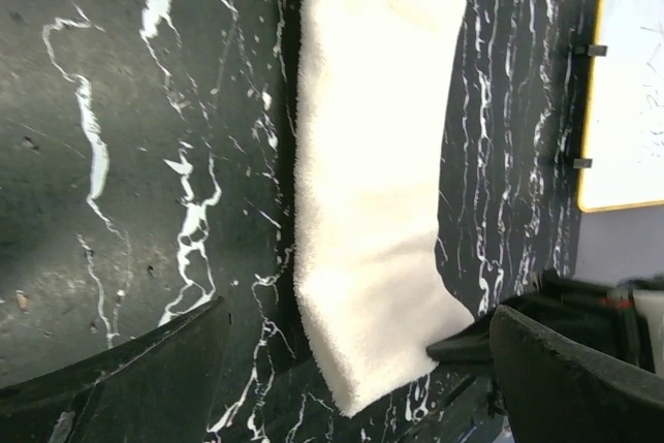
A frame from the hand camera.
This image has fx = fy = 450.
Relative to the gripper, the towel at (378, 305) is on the right.
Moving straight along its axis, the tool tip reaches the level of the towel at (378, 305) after 8.6 centimeters.
